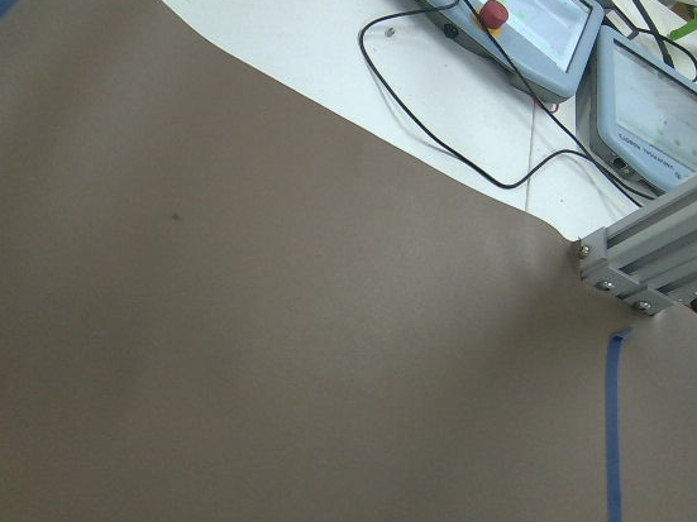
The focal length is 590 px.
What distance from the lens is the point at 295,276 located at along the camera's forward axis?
0.302 meters

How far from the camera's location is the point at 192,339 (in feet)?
0.866

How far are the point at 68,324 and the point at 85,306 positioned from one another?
0.40 inches

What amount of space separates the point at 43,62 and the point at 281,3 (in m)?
0.306

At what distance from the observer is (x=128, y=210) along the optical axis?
276 millimetres

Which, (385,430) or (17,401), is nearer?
(17,401)

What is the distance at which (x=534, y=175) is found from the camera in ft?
1.978

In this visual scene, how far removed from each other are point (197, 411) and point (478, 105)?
1.544 feet

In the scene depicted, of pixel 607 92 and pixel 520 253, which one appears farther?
pixel 607 92

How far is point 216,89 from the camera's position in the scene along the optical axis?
0.330m

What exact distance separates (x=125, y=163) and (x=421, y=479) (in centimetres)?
21.1

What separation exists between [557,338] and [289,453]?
192 mm

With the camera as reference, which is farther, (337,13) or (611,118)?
(611,118)

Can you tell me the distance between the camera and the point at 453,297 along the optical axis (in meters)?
0.344

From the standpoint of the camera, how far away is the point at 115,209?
274 millimetres

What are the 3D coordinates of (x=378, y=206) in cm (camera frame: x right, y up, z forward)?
(1.8, 3.2, 34.7)

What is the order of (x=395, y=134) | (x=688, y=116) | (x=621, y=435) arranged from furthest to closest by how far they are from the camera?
1. (x=688, y=116)
2. (x=395, y=134)
3. (x=621, y=435)

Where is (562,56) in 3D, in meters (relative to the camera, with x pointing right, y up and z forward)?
(0.243, 0.233, 0.674)

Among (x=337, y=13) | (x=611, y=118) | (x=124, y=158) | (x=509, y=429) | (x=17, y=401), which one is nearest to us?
(x=17, y=401)

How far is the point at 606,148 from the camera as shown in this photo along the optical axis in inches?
25.81

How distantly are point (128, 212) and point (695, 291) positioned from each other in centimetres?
34.5

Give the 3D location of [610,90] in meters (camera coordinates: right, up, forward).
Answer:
(0.304, 0.198, 0.689)

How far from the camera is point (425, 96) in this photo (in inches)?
22.82
